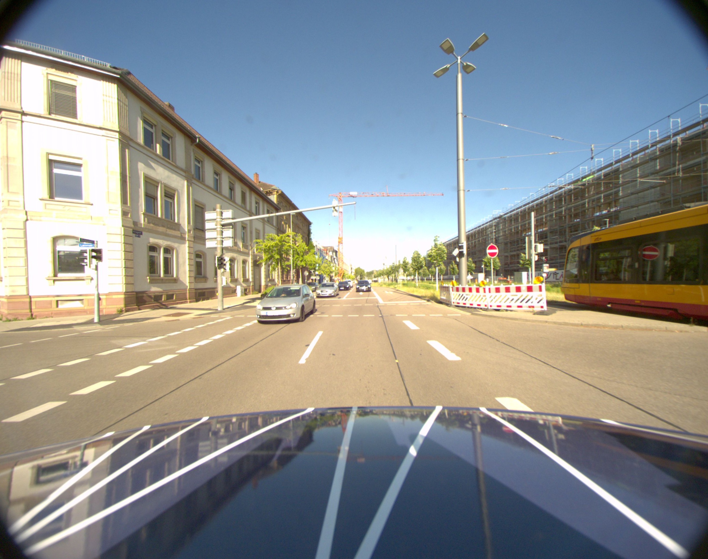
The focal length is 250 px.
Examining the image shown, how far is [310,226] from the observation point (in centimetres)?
5693

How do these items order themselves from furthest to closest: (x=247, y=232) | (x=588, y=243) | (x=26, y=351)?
(x=247, y=232)
(x=588, y=243)
(x=26, y=351)

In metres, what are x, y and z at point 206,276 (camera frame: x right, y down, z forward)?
(-11.88, -0.48, 19.91)

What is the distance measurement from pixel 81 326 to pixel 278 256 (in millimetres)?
15407

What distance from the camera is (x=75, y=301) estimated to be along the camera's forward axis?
471 inches

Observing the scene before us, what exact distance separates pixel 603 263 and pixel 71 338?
19.0 m

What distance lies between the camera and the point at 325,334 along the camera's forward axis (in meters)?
7.89

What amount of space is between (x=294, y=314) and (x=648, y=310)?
11.5 meters

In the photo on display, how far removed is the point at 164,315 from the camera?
42.9ft

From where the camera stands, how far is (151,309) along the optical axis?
567 inches

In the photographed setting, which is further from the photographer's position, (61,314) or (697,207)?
(61,314)

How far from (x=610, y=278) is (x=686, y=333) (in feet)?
11.5

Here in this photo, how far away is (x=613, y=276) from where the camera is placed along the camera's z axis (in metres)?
9.07

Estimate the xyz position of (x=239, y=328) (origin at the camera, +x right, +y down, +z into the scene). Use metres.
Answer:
(-4.31, 1.73, 9.29)

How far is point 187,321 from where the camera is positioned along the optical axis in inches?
454

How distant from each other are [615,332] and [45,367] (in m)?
13.6

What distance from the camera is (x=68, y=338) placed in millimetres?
8236

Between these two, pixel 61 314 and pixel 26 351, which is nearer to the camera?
pixel 26 351

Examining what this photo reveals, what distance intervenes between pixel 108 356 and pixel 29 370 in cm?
118

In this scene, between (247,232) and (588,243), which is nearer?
(588,243)

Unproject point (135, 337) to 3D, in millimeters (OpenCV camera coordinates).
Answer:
(-7231, 1812, 8182)

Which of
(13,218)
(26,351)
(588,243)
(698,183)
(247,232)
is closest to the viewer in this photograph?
(26,351)

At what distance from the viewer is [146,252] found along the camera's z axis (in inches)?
560
